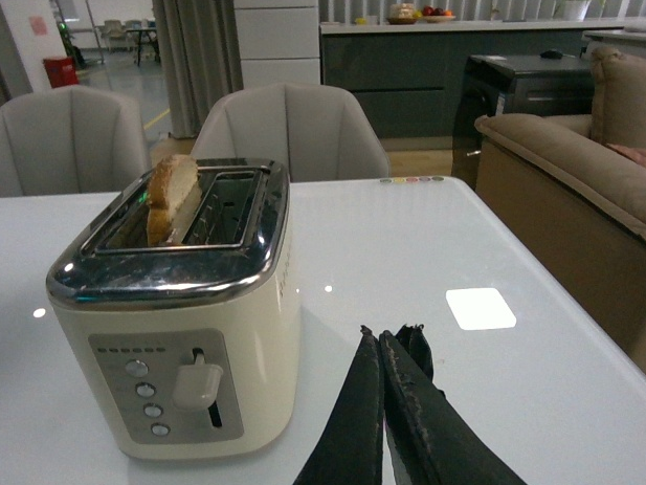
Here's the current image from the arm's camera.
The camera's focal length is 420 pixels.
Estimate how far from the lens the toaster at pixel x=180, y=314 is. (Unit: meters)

0.244

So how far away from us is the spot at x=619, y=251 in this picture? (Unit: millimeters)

1005

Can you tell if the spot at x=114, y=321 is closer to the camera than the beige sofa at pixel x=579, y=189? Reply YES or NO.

YES

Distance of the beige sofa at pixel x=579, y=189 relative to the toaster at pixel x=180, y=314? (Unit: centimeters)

121.8

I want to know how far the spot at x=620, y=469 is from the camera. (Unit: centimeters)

33.7

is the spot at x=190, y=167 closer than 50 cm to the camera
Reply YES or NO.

YES

